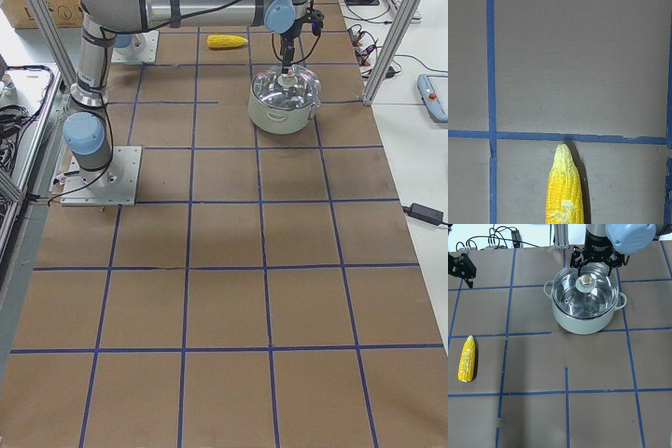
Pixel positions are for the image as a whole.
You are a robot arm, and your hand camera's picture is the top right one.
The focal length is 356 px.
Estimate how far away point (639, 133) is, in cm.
47.3
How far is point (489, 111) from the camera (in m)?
0.480
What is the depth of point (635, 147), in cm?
47.5
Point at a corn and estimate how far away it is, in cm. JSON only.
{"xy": [566, 219], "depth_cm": 45.6}
